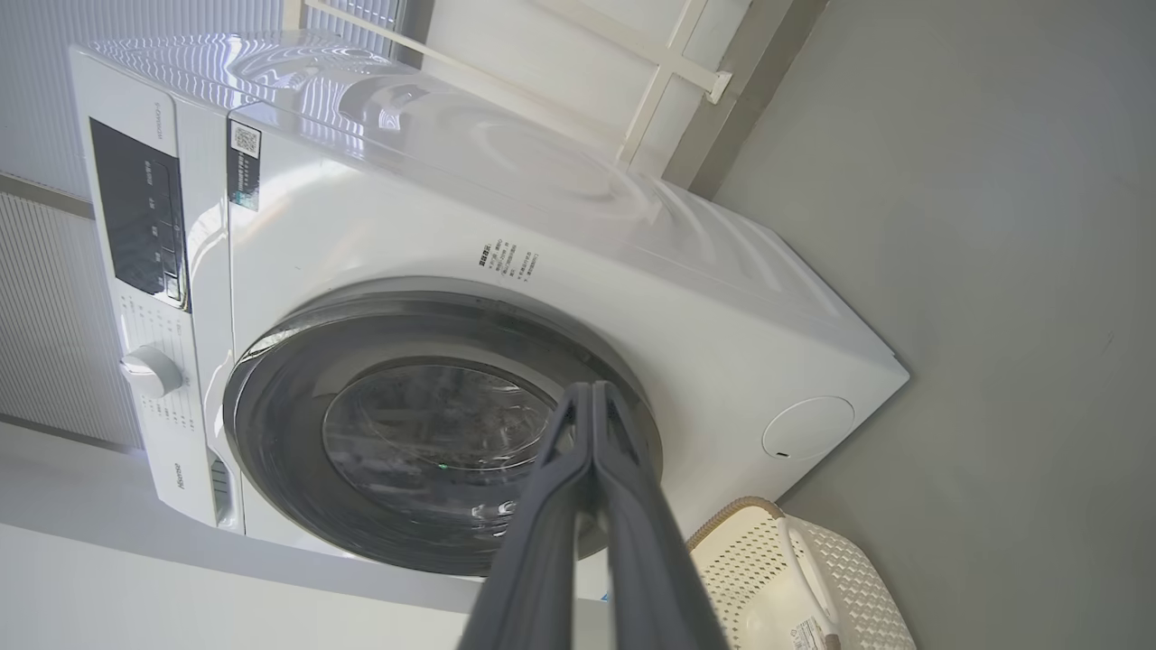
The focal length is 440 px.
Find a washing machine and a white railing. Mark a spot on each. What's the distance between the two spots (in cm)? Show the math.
Washing machine: at (391, 264), depth ≈ 36.2 cm
White railing: at (660, 52), depth ≈ 89.8 cm
Difference across the image ≈ 60.7 cm
Depth difference = 89.8 − 36.2 = 53.6 cm
Straight-line distance = √(difference across the image² + depth difference²) = √(60.7² + 53.6²) = 81.0 cm
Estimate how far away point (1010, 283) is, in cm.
39.4
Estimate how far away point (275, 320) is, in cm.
39.3
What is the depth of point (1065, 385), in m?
0.330
